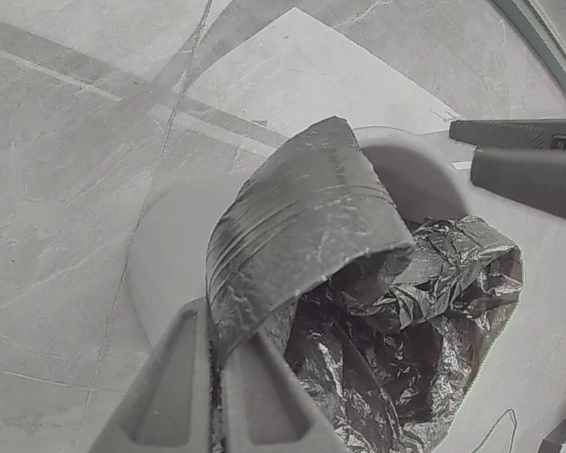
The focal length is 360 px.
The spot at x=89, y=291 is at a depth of 32.5 centimetres.
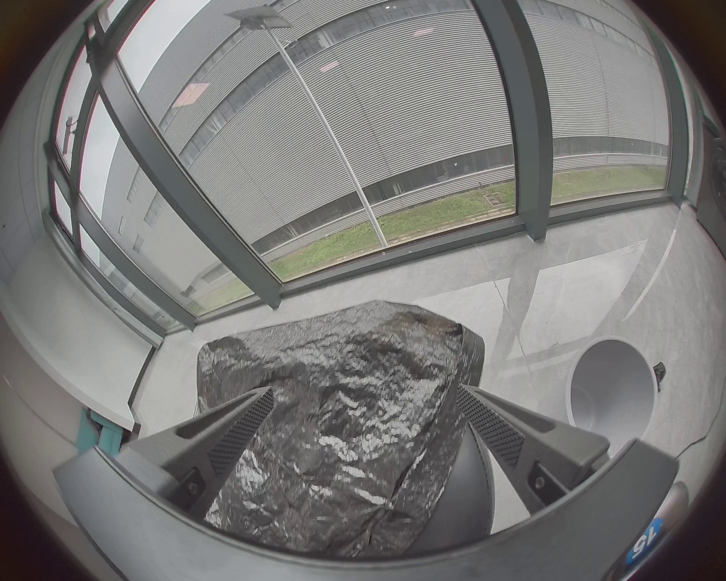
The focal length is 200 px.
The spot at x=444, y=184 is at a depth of 69.8 centimetres.
